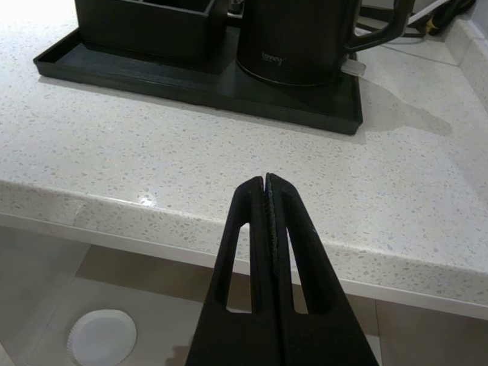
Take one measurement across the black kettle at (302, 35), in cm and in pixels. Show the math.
Physical size ~ 17.9 cm
Endpoints: (240, 35), (400, 35)
Size in the image = 400 - 240 = 160 px
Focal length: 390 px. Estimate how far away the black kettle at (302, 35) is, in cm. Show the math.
Depth = focal length * physical size / size in the image = 390 * 17.9 / 160 = 43.6 cm
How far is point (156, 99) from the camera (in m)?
0.41
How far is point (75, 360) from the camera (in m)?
0.61
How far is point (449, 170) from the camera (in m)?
0.38
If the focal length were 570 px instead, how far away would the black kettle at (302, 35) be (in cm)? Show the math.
Depth = focal length * physical size / size in the image = 570 * 17.9 / 160 = 63.8 cm
